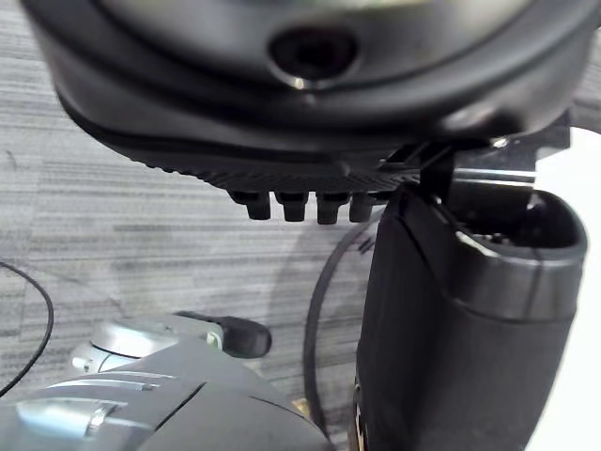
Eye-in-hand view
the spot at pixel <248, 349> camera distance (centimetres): 58
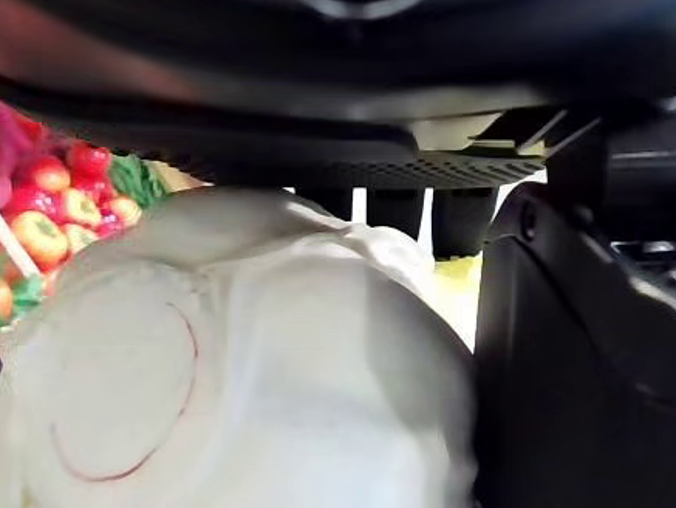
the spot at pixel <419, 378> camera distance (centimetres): 7
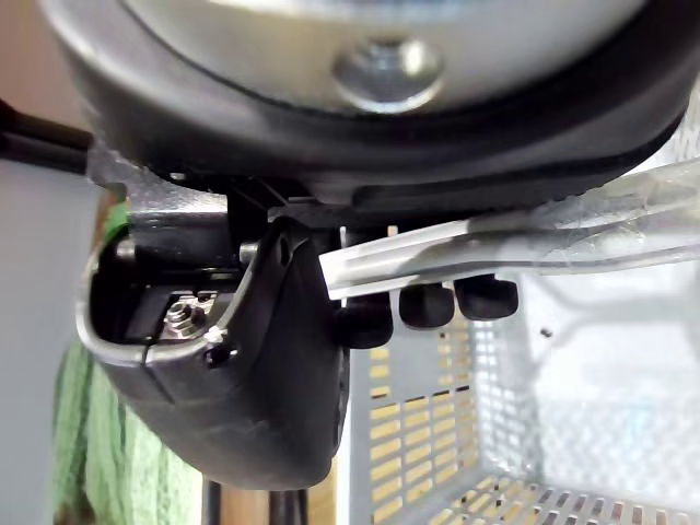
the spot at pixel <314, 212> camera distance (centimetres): 8
